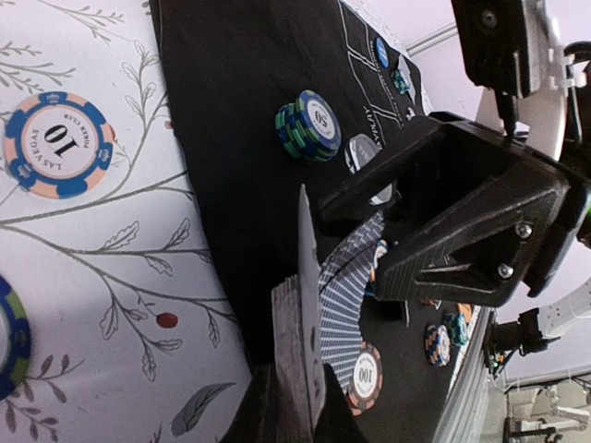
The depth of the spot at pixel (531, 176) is 0.097 metres.
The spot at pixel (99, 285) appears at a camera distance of 0.084 metres.
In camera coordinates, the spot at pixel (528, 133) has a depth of 0.134 metres.
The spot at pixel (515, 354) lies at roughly 0.683 metres from the camera.
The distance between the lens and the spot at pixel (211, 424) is 0.096 metres.
